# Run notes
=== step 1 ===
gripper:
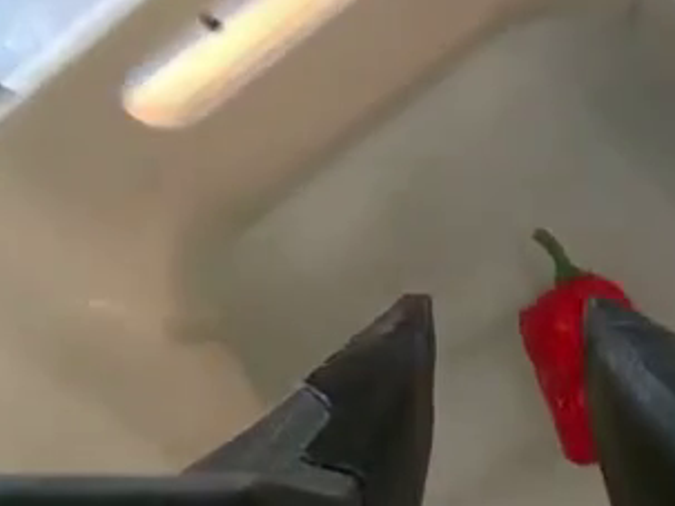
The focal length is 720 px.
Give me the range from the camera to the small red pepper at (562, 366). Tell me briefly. It's about 14.1 cm away.
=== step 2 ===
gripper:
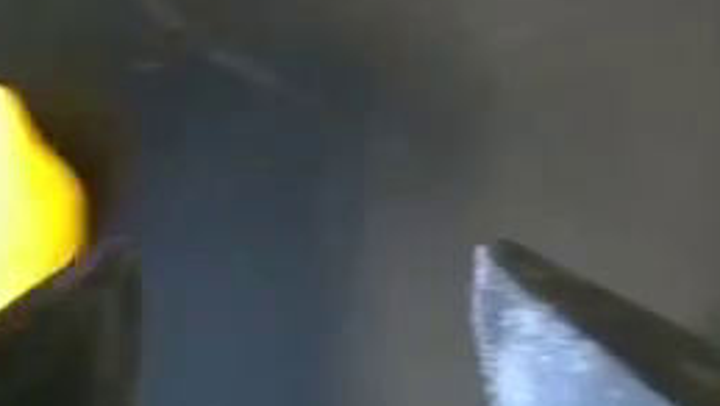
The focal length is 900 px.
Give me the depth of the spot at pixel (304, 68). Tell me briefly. About 17.7 cm.
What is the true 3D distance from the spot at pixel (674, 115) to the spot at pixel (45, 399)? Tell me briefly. About 14.7 cm.
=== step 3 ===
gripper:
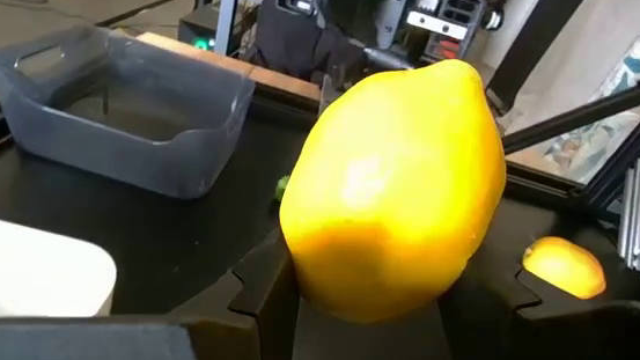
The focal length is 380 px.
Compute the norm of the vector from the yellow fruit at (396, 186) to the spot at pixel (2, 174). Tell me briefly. Close to 36.5 cm.
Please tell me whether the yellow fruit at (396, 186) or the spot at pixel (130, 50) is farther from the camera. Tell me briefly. The spot at pixel (130, 50) is the farther one.
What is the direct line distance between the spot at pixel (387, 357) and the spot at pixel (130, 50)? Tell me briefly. It's about 41.9 cm.
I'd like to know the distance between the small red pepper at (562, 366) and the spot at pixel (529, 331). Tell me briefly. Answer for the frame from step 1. 1.1 cm or so.
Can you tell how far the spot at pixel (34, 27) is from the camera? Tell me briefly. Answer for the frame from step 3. Close to 251.8 cm.
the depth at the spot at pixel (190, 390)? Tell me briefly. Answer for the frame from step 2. Approximately 19.4 cm.
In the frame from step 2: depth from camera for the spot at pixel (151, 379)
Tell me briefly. I'd say 19.3 cm.
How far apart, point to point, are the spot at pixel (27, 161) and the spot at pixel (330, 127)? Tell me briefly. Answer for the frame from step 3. ~35.7 cm
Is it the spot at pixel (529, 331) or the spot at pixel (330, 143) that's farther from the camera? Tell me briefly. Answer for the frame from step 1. It would be the spot at pixel (330, 143).
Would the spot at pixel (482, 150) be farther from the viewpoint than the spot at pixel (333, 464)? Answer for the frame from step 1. yes
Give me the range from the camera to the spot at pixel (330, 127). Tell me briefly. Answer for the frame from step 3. Somewhere near 8.3 cm.
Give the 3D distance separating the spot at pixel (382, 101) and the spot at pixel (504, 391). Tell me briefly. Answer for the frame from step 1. 7.4 cm or so.
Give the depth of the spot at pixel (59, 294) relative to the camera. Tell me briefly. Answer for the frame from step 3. Estimated at 18.7 cm.
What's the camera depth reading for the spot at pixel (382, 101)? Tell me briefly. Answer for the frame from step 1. Close to 17.5 cm.
